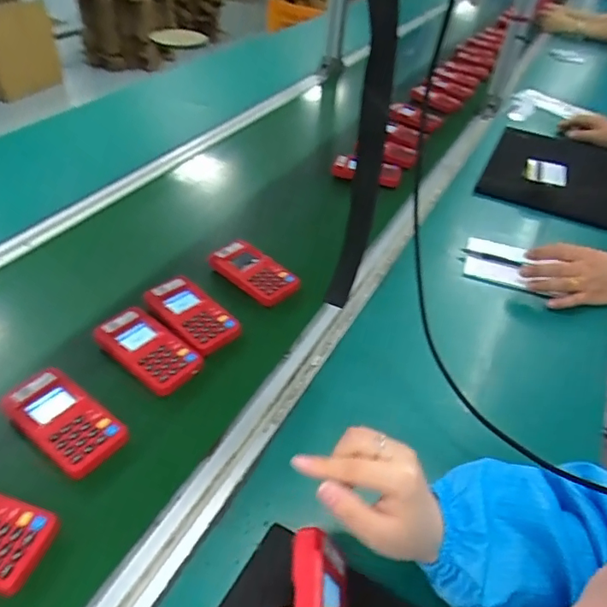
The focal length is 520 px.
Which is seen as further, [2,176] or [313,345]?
[2,176]

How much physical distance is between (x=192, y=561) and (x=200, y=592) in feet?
0.087

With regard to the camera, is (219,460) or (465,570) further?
(219,460)

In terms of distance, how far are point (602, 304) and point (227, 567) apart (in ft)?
1.862

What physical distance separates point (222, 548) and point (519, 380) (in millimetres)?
515

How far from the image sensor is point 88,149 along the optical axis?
178.6 centimetres

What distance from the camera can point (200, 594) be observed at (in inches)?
15.71

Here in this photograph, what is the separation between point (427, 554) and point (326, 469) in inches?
3.88

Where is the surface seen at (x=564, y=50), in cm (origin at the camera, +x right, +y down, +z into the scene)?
(68.7, -66.6, 135.5)

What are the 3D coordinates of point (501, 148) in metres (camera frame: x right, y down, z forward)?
(0.372, -0.291, 0.968)

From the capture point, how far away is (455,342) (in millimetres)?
741

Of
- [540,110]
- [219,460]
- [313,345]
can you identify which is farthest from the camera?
[540,110]

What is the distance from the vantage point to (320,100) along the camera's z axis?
1461mm

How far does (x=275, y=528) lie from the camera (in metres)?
0.435

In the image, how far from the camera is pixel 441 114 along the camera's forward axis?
3.798ft

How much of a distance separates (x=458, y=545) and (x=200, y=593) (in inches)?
7.89

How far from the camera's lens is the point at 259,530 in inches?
17.23

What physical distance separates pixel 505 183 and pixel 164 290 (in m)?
0.660

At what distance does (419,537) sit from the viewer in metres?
0.361

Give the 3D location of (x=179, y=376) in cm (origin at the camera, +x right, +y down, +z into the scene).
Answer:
(-13.2, 7.8, 55.3)

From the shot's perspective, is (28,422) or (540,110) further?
(540,110)

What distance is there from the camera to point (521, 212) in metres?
0.867

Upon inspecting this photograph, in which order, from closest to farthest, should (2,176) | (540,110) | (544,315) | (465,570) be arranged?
(465,570), (544,315), (540,110), (2,176)
